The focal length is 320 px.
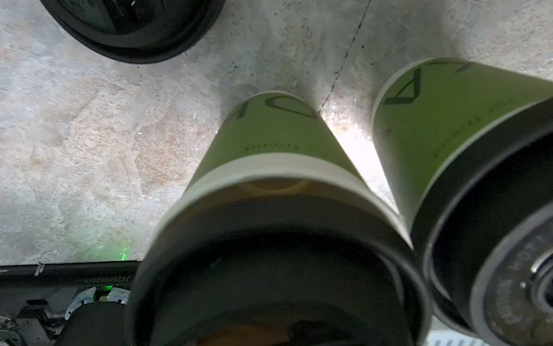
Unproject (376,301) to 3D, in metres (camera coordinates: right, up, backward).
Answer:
(0.022, -0.027, -0.072)

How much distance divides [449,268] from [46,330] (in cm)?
30.1

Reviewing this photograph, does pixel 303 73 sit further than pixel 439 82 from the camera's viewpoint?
Yes

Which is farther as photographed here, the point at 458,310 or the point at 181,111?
the point at 181,111

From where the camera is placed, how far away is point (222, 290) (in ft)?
0.228

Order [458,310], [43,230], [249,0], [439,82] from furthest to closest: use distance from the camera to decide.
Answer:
1. [43,230]
2. [249,0]
3. [439,82]
4. [458,310]

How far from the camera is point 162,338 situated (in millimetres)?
73

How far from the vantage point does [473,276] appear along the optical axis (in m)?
0.089

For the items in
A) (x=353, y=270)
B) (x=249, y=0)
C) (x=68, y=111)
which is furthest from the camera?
(x=68, y=111)

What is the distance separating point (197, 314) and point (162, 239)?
19 mm

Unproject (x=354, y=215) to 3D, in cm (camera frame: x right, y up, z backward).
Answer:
(1.8, -1.0, -7.6)

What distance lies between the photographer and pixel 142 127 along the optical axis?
0.194 m

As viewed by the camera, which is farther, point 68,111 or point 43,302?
point 43,302

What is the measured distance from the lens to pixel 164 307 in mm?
76

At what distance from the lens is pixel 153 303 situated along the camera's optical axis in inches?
3.20

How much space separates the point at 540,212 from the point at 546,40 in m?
0.149

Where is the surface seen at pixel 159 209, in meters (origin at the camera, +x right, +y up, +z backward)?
(-0.080, -0.024, -0.222)

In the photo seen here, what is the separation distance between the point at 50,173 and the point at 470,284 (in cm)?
23.2

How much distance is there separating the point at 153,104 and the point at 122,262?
0.124 metres

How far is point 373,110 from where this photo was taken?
7.35 inches

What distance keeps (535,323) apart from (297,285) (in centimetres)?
8.4

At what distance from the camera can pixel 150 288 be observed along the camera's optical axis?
0.258 ft

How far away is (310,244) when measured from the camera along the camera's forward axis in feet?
0.242
